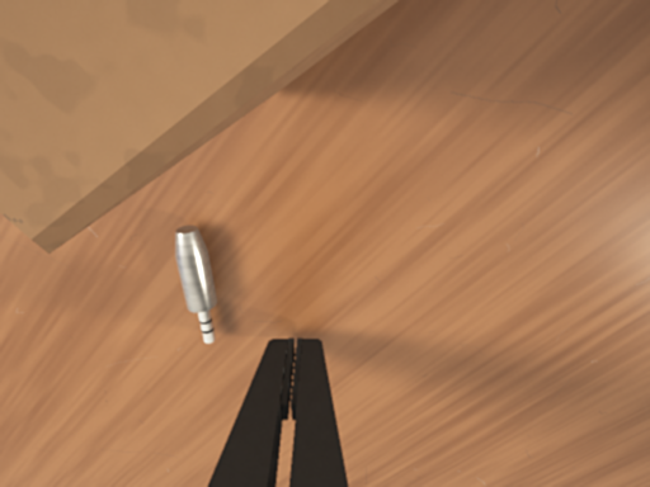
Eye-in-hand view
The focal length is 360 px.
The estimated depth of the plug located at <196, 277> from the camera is 9.7 centimeters.
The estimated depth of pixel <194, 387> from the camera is 12.7 centimeters.
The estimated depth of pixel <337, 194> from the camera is 9.4 centimeters.
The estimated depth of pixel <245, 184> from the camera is 9.3 centimeters.
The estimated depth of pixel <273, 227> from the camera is 9.9 centimeters.
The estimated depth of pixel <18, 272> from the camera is 10.6 centimeters.
